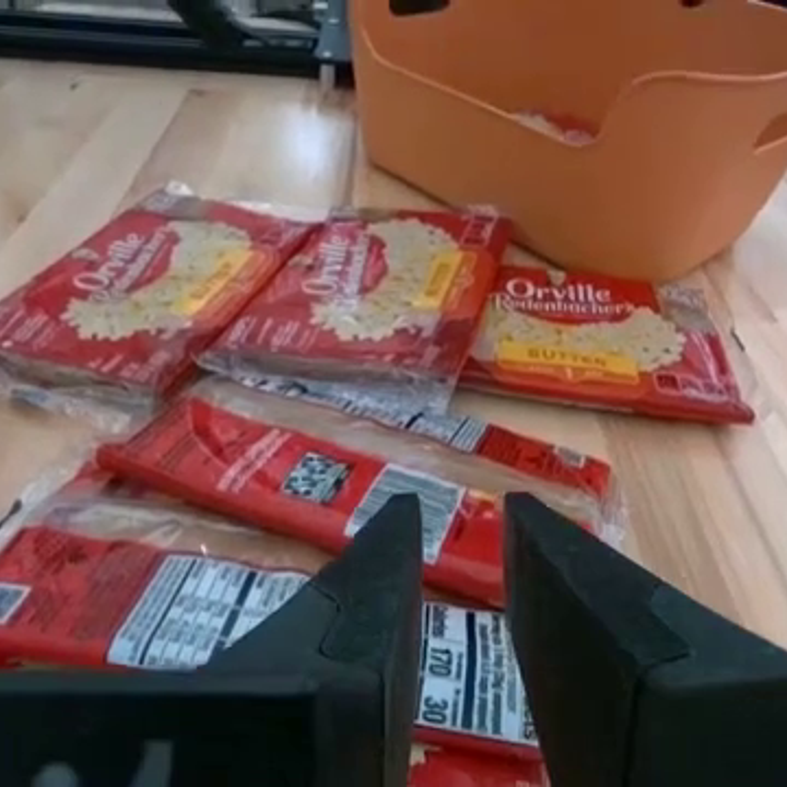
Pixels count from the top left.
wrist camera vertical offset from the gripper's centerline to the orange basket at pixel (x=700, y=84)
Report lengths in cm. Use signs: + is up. 7.6
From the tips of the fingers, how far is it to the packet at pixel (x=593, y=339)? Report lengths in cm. 23.7
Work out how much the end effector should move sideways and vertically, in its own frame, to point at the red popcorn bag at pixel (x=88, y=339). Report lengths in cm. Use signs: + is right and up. (-14.2, -2.5)
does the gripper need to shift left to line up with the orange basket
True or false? False
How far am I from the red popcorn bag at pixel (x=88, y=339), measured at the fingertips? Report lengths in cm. 23.6
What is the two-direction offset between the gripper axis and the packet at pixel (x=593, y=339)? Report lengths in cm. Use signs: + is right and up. (7.7, -3.5)
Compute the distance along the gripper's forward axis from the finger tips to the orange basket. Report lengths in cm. 23.7
